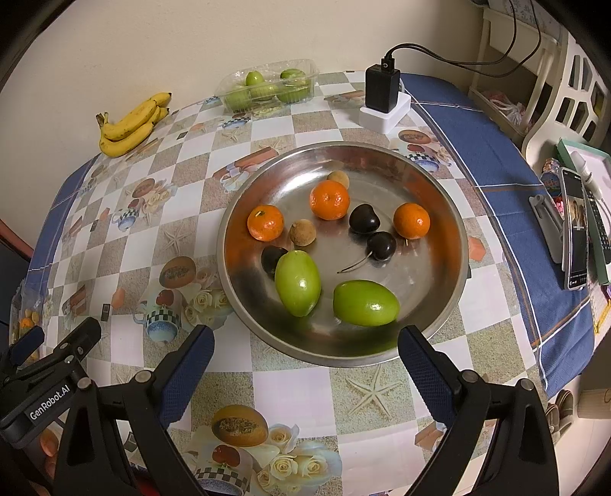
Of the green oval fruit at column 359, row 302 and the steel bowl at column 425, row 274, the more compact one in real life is the green oval fruit.
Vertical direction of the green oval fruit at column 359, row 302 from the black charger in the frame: down
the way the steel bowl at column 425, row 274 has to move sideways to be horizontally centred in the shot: left.
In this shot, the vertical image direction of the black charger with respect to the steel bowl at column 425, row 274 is up.
